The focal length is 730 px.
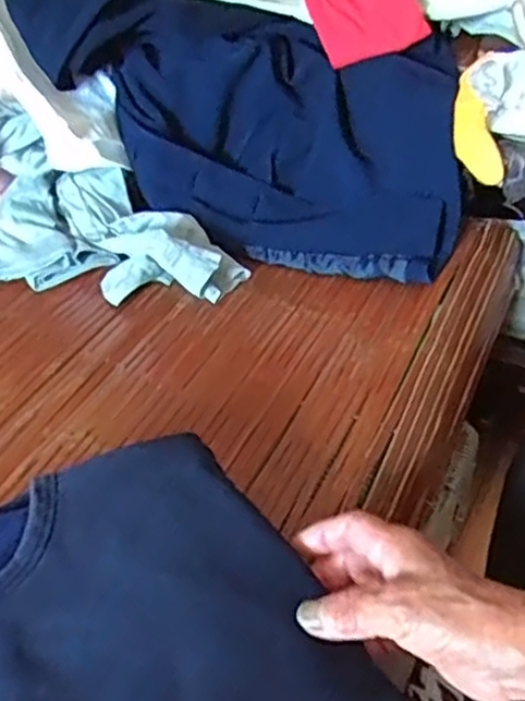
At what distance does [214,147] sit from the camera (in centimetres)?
76.8

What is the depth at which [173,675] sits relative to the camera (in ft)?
1.33

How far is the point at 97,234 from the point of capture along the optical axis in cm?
75.0

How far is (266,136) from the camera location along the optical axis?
76.5 cm

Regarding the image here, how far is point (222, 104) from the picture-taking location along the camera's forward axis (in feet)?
2.50

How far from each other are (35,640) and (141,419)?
208 millimetres

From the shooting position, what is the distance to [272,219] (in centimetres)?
75.2

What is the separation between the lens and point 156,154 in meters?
0.75

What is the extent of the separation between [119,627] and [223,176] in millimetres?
480

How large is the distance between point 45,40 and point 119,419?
1.343ft

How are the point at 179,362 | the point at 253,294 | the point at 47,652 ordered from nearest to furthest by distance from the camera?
the point at 47,652
the point at 179,362
the point at 253,294

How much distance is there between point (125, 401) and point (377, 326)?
224mm

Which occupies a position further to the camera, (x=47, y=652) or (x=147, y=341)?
(x=147, y=341)

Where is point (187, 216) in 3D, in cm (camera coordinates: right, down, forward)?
(-7.6, -13.6, 73.7)

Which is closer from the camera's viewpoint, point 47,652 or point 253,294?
point 47,652

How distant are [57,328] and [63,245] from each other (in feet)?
0.33

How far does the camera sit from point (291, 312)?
0.68 m

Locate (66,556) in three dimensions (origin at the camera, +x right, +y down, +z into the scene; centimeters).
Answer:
(-11.9, 12.4, 45.3)

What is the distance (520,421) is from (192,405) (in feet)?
1.36

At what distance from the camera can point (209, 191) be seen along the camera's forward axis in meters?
0.76

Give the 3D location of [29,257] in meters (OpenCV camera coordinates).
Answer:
(-0.231, -0.092, 0.721)

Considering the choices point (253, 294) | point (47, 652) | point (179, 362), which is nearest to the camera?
point (47, 652)

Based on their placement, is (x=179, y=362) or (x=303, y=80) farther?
(x=303, y=80)
